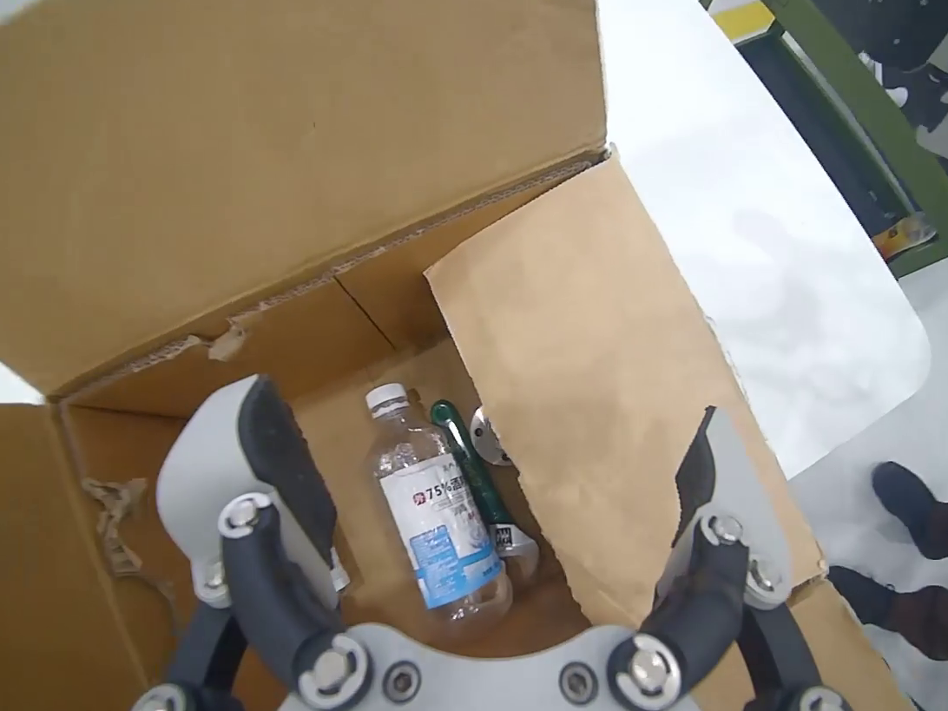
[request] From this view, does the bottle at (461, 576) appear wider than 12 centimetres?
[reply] No
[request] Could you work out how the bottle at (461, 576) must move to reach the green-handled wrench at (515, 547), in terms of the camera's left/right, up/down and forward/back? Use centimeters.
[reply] Right by 3.8 centimetres, up by 0.1 centimetres, forward by 5.0 centimetres
